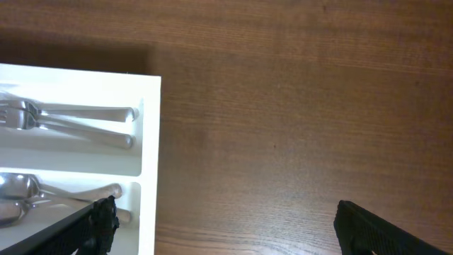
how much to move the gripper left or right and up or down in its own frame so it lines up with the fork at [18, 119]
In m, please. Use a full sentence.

The in-plane displacement from the gripper axis to the fork at [18, 119] amounts to 0.274 m to the left and 0.045 m down.

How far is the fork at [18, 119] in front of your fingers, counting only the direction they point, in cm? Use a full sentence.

In the gripper's forward direction, the gap from the tips to the fork at [18, 119] measures 20.3 cm.

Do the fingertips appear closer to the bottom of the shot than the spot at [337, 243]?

No.

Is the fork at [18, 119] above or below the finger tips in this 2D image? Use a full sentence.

In the 2D image, the fork at [18, 119] is above the finger tips.

